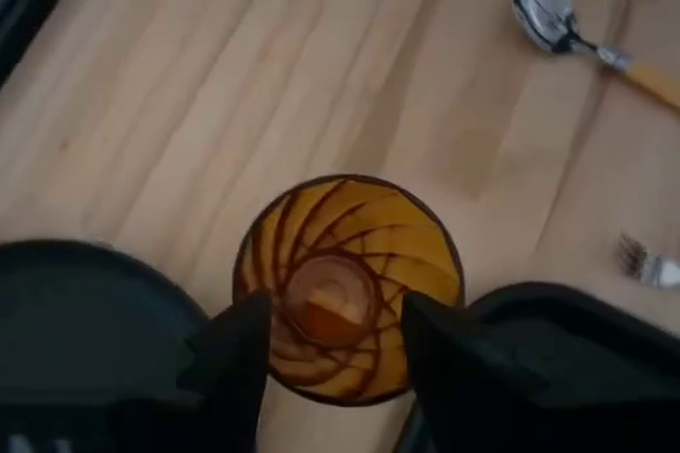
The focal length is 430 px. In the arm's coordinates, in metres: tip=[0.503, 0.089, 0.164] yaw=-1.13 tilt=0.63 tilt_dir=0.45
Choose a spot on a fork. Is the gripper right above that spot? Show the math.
Fork: pixel (650, 268)
Going straight down, the gripper lands at: (324, 343)
Gap right in the picture ~ 0.216 m
Gap up in the picture ~ 0.046 m
Picture right, in the arm's axes = (cos(yaw), sin(yaw)) = (cos(-1.13), sin(-1.13)) = (0.427, -0.904)
Picture up, in the arm's axes = (-sin(yaw), cos(yaw)) = (0.904, 0.427)
Move = gap right * picture right + gap up * picture up = 0.216 * (0.427, -0.904) + 0.046 * (0.904, 0.427) = (0.134, -0.176) m
New position = tip + move = (0.503, 0.089) + (0.134, -0.176) = (0.637, -0.087) m
Distance to move = sqrt(0.134**2 + (-0.176)**2) = 0.221 m
Lined up (within 0.02 m)? 0.221 >= 0.02, so no
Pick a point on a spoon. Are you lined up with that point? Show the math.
Spoon: pixel (559, 32)
Going straight down, the gripper lands at: (324, 343)
Gap right in the picture ~ 0.171 m
Gap up in the picture ~ 0.215 m
Picture right, in the arm's axes = (cos(yaw), sin(yaw)) = (cos(-1.13), sin(-1.13)) = (0.427, -0.904)
Picture up, in the arm's axes = (-sin(yaw), cos(yaw)) = (0.904, 0.427)
Move = gap right * picture right + gap up * picture up = 0.171 * (0.427, -0.904) + 0.215 * (0.904, 0.427) = (0.267, -0.063) m
New position = tip + move = (0.503, 0.089) + (0.267, -0.063) = (0.770, 0.026) m
Distance to move = sqrt(0.267**2 + (-0.063)**2) = 0.274 m
Lined up (within 0.02 m)? 0.274 >= 0.02, so no
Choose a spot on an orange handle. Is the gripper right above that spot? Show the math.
Orange handle: pixel (676, 93)
Going straight down, the gripper lands at: (324, 343)
Gap right in the picture ~ 0.253 m
Gap up in the picture ~ 0.170 m
Picture right, in the arm's axes = (cos(yaw), sin(yaw)) = (cos(-1.13), sin(-1.13)) = (0.427, -0.904)
Picture up, in the arm's axes = (-sin(yaw), cos(yaw)) = (0.904, 0.427)
Move = gap right * picture right + gap up * picture up = 0.253 * (0.427, -0.904) + 0.170 * (0.904, 0.427) = (0.262, -0.156) m
New position = tip + move = (0.503, 0.089) + (0.262, -0.156) = (0.765, -0.067) m
Distance to move = sqrt(0.262**2 + (-0.156)**2) = 0.305 m
Lined up (within 0.02 m)? 0.305 >= 0.02, so no
